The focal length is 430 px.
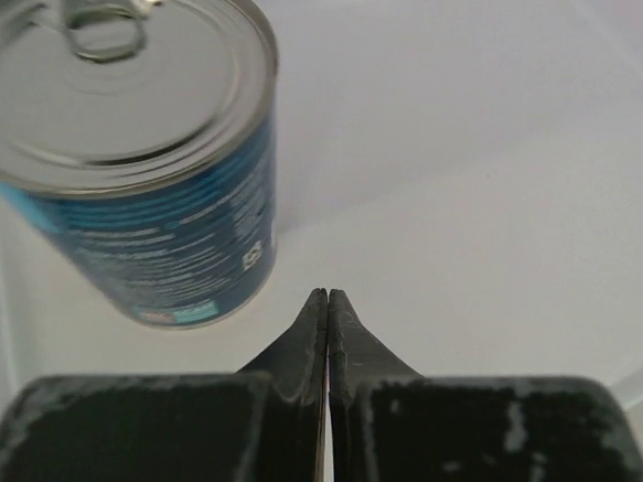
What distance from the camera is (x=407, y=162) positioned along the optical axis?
238 millimetres

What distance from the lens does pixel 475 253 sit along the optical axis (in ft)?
0.707

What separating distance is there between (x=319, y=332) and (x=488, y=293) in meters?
0.131

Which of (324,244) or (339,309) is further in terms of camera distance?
(324,244)

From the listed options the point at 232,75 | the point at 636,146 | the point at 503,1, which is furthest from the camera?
the point at 503,1

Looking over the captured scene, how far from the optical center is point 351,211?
22.2 cm

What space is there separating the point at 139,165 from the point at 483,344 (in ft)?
0.534

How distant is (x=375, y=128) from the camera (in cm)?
24.8

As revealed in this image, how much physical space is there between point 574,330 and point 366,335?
15.1 cm

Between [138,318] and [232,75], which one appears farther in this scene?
[138,318]

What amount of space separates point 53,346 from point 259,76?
0.473ft

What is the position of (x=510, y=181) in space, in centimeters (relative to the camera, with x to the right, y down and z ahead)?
(10.6, -3.3, 23.7)

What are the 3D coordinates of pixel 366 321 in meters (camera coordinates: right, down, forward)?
(0.021, 0.037, 0.195)

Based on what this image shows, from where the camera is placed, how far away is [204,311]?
0.173 metres

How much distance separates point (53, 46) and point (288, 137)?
13.7cm

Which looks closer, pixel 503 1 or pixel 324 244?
pixel 324 244

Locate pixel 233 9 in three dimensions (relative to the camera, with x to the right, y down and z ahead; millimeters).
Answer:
(-26, -67, 126)

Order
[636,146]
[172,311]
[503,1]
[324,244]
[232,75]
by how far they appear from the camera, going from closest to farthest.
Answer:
[232,75], [172,311], [324,244], [636,146], [503,1]

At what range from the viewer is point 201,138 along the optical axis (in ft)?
0.352

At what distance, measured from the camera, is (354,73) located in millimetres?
266

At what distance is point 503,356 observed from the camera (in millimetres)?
192

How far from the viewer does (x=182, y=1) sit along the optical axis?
0.124 meters

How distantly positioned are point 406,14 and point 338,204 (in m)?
0.161
